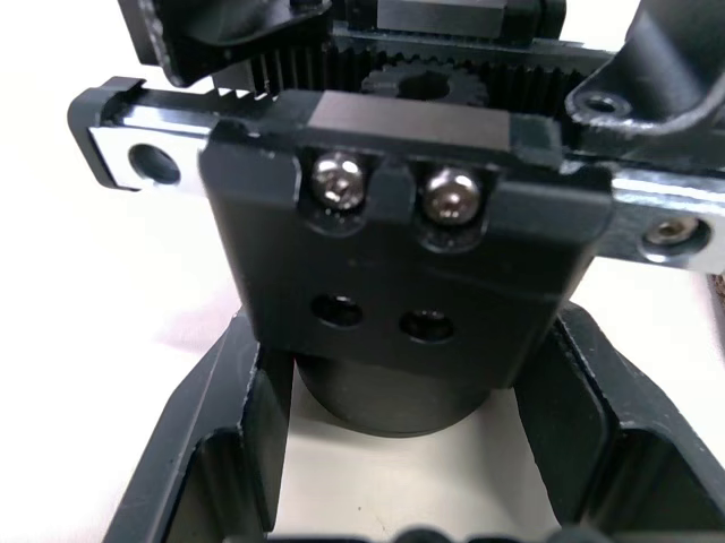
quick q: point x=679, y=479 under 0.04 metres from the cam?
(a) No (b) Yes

a

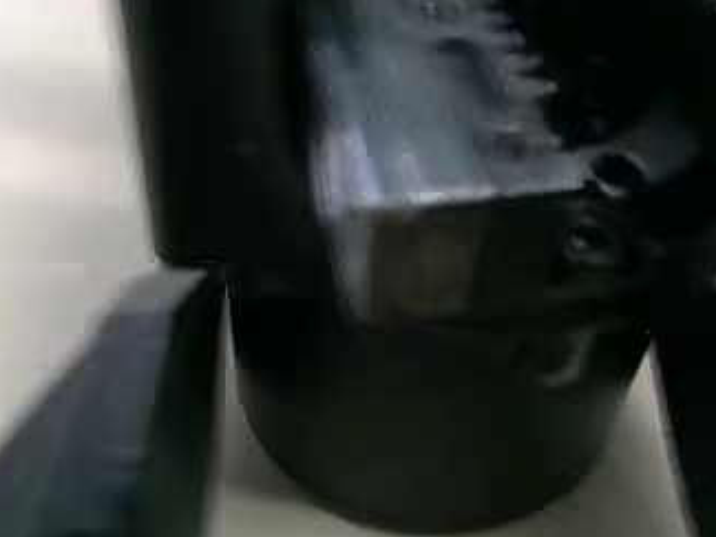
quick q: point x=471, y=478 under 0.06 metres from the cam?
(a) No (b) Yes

a

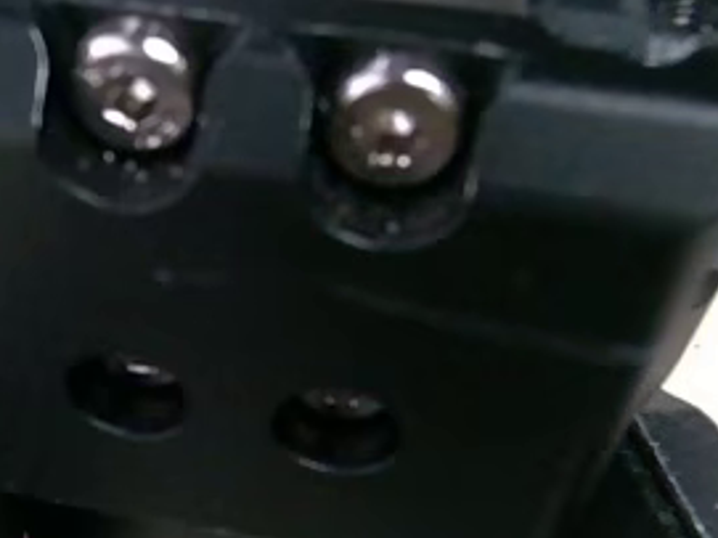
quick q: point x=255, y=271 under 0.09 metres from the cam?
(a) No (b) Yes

b

